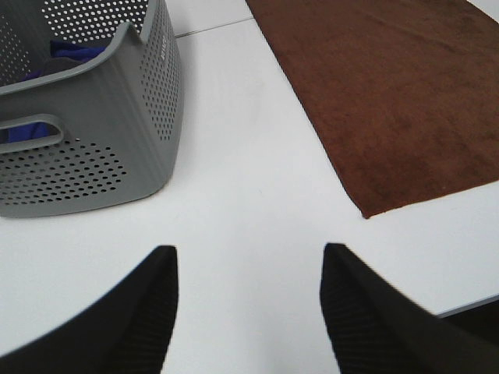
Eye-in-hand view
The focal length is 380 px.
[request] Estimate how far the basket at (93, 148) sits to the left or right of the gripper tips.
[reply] 5.8 inches to the left.
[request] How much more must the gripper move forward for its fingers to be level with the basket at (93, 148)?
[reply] 10.3 inches.
